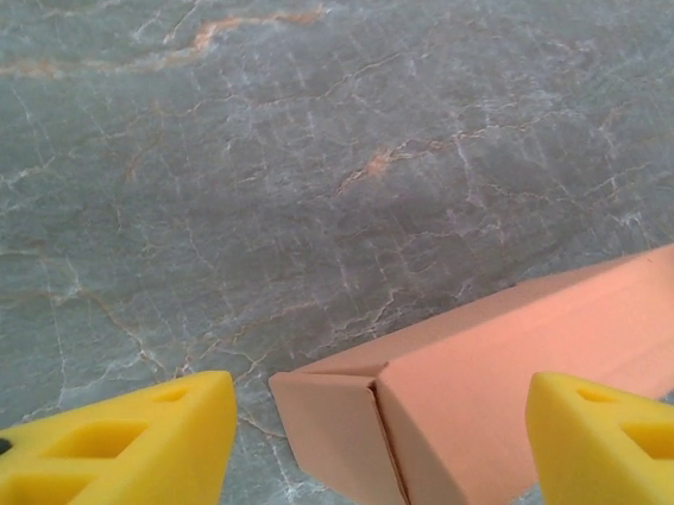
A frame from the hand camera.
To aim the arm at the paper box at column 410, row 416, jog it 0.7 centimeters right and 1.6 centimeters down.
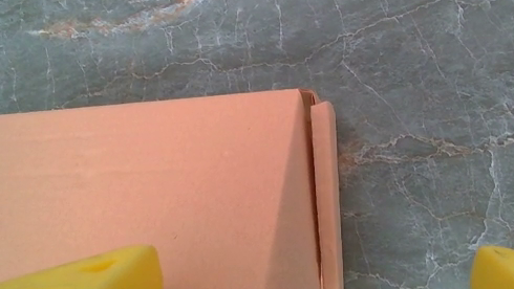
To aim the arm at the matte paper box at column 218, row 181, jog it 2.7 centimeters left and 0.4 centimeters up.
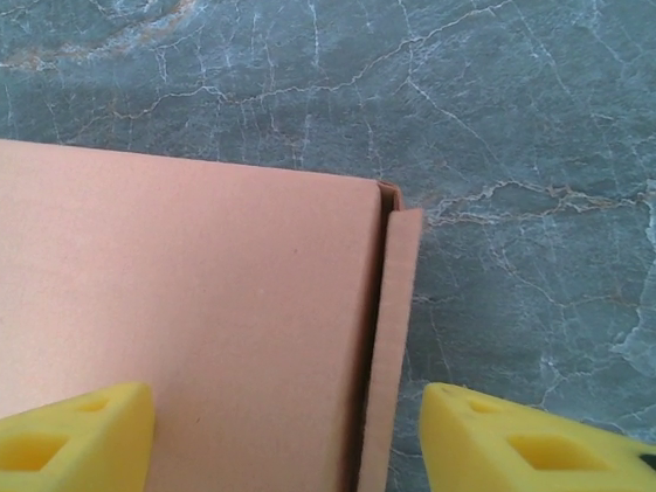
To aim the arm at the matte paper box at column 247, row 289, jog it 0.9 centimeters left and 1.8 centimeters up.
